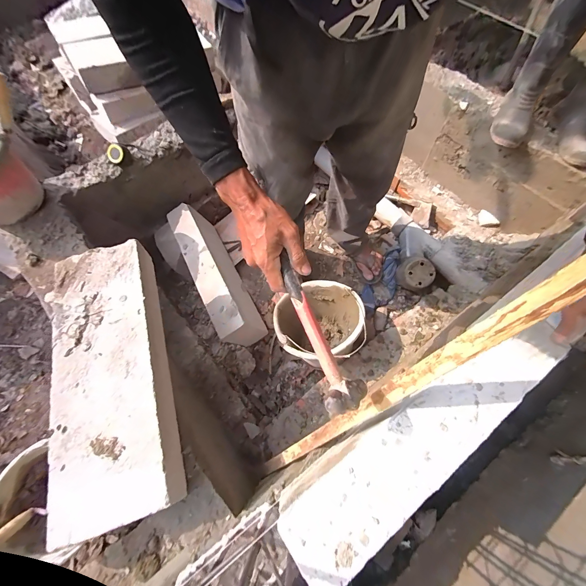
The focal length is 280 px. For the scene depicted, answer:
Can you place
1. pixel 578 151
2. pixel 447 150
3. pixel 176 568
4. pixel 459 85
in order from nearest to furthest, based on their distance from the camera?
1. pixel 176 568
2. pixel 578 151
3. pixel 459 85
4. pixel 447 150

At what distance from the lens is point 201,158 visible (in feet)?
1.128

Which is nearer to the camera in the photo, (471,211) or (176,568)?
(176,568)

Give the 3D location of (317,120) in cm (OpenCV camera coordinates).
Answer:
(4.8, -33.3, 54.0)

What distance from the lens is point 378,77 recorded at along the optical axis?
1.634ft

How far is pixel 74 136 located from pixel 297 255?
1496 millimetres

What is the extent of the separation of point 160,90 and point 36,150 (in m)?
1.439

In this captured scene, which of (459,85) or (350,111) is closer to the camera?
(350,111)

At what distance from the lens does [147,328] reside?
1.934 ft

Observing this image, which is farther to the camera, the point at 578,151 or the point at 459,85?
the point at 459,85

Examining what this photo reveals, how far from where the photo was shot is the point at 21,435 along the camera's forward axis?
2.735ft

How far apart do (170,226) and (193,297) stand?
11.00 inches

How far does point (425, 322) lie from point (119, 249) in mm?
951

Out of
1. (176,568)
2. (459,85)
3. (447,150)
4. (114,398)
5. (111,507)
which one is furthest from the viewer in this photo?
(447,150)

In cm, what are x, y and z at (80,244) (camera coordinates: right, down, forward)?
(-58.8, -13.6, 77.2)

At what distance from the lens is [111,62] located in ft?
3.497

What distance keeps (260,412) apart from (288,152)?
0.787 metres

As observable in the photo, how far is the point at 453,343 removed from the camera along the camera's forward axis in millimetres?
316

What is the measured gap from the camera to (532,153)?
87.5 cm

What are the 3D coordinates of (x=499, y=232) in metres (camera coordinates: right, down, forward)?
(0.793, -0.232, 1.072)

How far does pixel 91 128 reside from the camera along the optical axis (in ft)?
4.241

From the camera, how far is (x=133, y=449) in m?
0.485

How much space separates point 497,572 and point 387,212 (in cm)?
127.9
